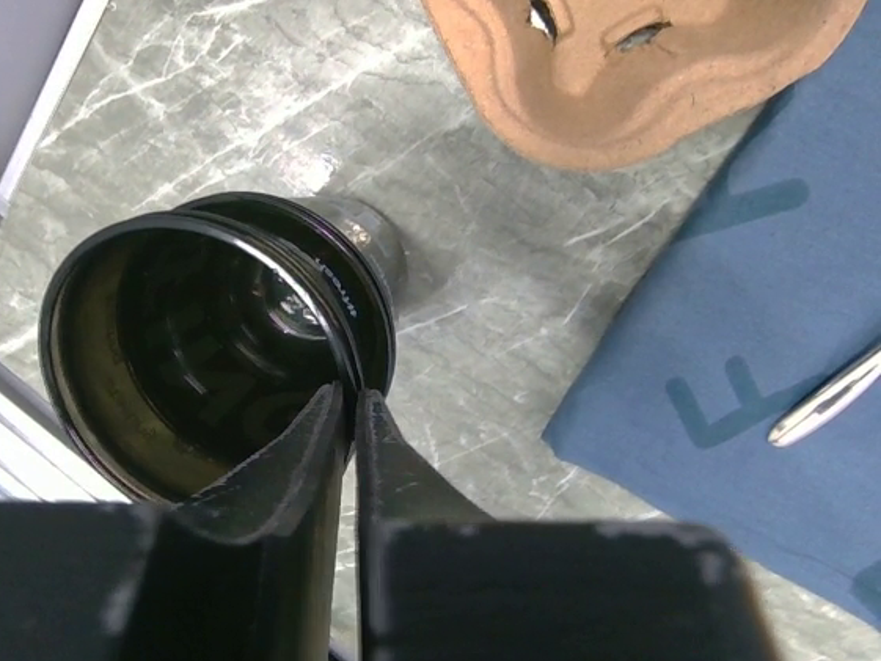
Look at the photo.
Suppose someone pokes the cardboard tray at pixel <614, 41> so it slides right in the picture; does it go away from the centre or toward the centre of the frame? away from the centre
If this photo were flipped horizontally, which side would the cup at pixel <190, 355> be on, left or right? right
